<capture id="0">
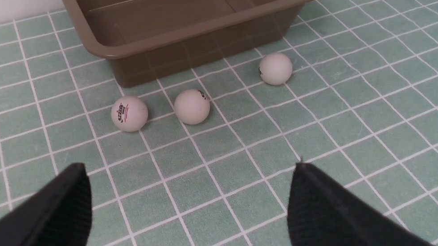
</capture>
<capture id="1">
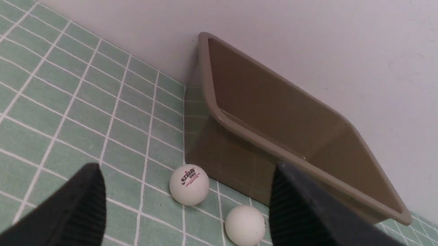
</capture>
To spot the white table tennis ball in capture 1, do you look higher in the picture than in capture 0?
No
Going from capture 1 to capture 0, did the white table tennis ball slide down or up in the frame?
Up
